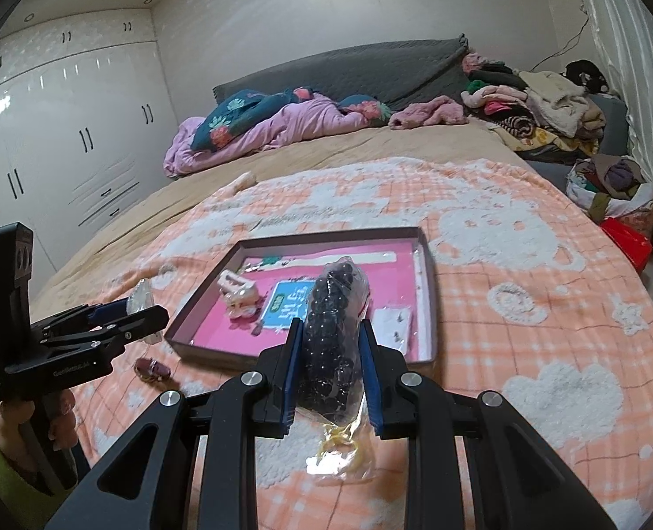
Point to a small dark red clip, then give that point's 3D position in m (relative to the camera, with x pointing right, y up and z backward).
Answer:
[150,370], at (-0.209, -0.126, -0.255)

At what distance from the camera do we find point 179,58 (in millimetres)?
1907

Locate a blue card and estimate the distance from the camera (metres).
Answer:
(289, 308), 0.335 metres

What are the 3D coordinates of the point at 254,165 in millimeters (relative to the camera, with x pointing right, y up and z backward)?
(-344, 471, -1195)

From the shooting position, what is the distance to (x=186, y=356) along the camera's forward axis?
0.289m

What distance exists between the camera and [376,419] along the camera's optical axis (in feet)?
0.214

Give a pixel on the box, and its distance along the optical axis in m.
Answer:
(430, 279), 0.283 m

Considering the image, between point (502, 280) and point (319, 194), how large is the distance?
479mm

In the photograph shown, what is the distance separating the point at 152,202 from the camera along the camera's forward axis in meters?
1.182

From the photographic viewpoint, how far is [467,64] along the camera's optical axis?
1296 millimetres

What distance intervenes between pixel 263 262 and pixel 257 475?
329 millimetres

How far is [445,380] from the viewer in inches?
8.31

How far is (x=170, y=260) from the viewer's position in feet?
1.588

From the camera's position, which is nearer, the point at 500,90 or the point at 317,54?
the point at 500,90

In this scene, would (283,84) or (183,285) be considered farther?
(283,84)

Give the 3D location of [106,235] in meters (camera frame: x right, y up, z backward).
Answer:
(-1.053, 0.136, -0.973)

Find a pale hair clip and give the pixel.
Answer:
(241,295)

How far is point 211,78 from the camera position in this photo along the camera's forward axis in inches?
79.46

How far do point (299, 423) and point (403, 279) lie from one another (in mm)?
216

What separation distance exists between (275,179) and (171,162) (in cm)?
115.9

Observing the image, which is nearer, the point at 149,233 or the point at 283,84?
the point at 149,233
